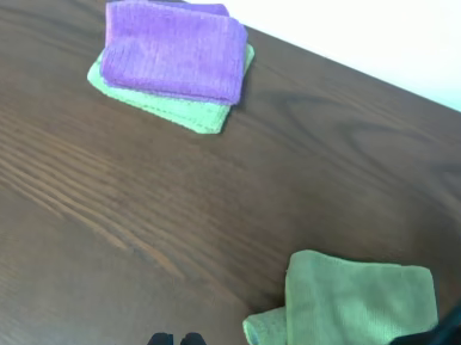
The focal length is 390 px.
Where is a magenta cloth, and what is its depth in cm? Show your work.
Position in the image: (176, 47)
Edges: (106, 40), (243, 60)
Size in pixels = √((243 − 106)² + (60 − 40)²) = 138 px
Physical size ≈ 15.2 cm
Distance from the camera = focal length × physical size / size in pixels = 390 × 15.2 / 138 = 43.0 cm
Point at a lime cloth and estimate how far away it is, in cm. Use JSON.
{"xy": [200, 115], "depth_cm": 43.7}
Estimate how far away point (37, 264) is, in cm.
37.5
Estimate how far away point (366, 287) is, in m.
0.356
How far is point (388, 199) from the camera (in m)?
0.425
